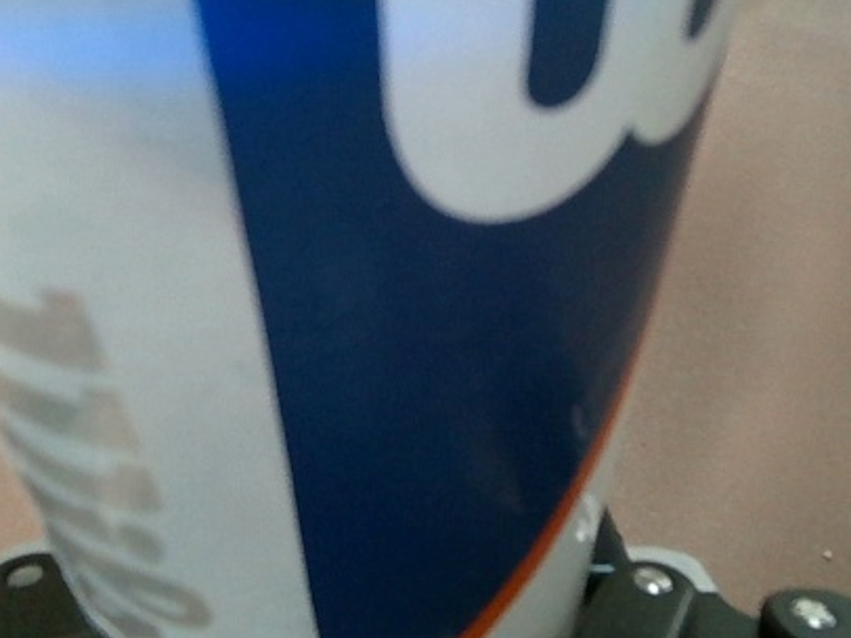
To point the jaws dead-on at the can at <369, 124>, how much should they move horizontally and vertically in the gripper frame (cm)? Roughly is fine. right: 1, up: 8
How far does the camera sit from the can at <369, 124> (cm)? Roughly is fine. 6
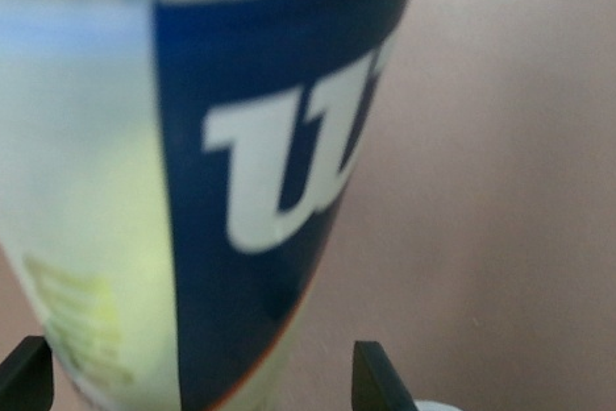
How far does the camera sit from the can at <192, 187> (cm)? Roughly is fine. 9
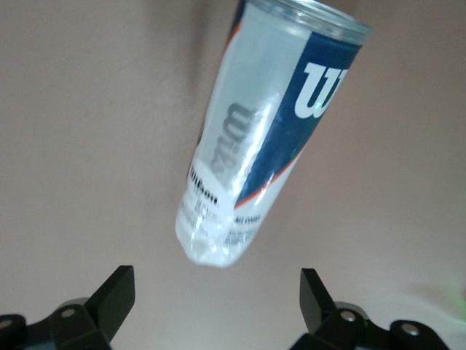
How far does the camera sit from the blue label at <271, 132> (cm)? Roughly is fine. 16
